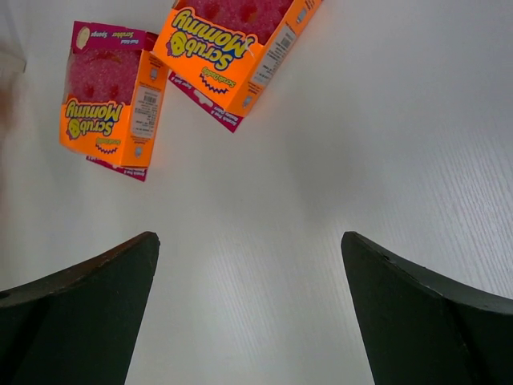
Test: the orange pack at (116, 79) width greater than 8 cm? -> yes
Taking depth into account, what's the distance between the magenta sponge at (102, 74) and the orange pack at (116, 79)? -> 2.1 cm
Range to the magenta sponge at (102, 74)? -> 32.0 cm
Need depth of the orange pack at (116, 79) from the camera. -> 31.3 cm
